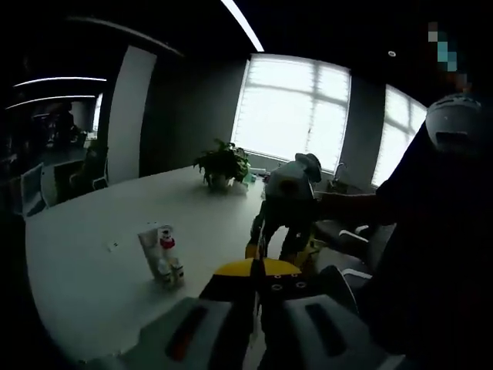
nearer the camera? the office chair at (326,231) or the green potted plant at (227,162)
Should be the green potted plant.
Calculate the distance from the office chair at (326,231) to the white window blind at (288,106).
It comes to 74.4 inches.
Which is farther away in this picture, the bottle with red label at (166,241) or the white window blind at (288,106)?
The more distant is the white window blind.
